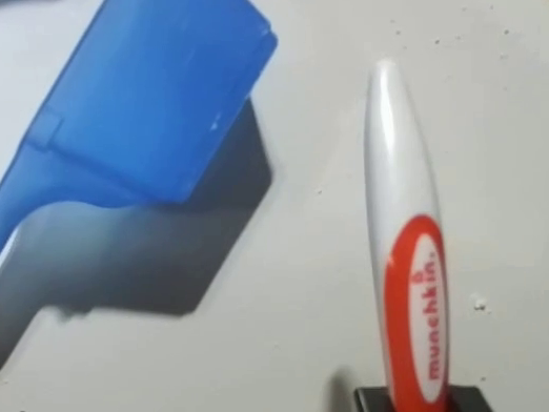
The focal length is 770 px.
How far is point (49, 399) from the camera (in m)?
0.262
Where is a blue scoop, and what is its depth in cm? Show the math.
Pixel: (149, 94)
Edges: (39, 109), (186, 197)
Span in the image = √((186 - 39)² + (197 - 109)²) = 171 px
Actual span ≈ 4.6 cm
Distance = focal length · actual span / span in the image = 770 · 4.6 / 171 = 20.7 cm
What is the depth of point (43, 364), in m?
0.261
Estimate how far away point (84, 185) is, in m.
0.219
